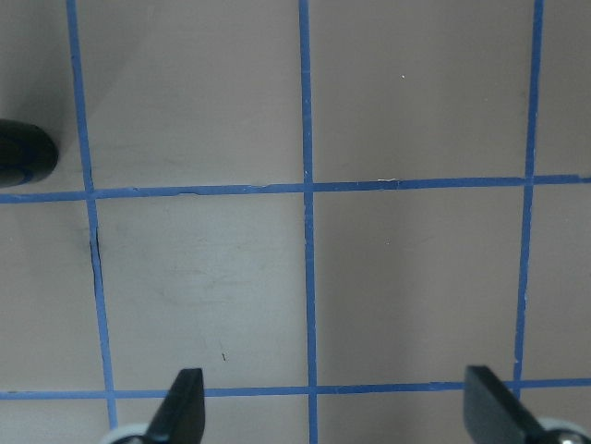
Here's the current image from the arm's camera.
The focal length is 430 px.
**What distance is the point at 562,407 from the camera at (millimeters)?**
508

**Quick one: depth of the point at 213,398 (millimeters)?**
510

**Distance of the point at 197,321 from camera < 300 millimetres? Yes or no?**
no

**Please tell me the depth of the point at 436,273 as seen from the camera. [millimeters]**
485

